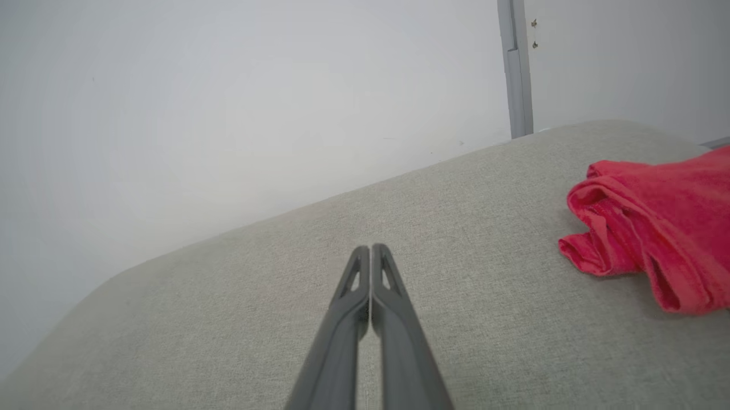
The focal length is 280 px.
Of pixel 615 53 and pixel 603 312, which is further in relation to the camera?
pixel 615 53

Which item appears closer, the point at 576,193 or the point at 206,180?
the point at 576,193

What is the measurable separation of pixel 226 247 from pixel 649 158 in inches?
22.07

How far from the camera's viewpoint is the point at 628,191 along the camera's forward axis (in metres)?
0.198

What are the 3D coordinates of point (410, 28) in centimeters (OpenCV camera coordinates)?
(8.5, -31.4, 49.9)

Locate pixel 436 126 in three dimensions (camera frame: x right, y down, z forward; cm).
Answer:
(15.2, -16.2, 59.1)

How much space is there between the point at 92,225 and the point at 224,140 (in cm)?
45.1

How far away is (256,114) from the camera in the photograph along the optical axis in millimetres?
578

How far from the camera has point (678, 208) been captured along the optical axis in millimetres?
174

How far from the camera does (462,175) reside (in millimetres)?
370

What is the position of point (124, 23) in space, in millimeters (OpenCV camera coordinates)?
(-428, -324, 481)

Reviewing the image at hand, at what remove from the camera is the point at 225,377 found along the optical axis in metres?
0.244

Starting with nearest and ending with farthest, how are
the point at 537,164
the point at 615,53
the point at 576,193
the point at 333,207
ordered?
the point at 576,193
the point at 537,164
the point at 333,207
the point at 615,53

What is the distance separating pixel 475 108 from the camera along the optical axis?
0.569m

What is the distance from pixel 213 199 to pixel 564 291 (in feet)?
2.305

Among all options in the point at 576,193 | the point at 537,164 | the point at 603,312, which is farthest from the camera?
the point at 537,164

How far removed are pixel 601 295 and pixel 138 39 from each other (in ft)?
2.449

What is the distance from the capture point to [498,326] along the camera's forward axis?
0.643 ft

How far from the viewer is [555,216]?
25.7cm

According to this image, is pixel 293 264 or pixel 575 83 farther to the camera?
pixel 575 83

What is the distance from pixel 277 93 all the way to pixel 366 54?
0.189m

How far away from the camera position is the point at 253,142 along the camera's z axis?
1.994 feet

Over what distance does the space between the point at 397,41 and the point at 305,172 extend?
0.326 meters
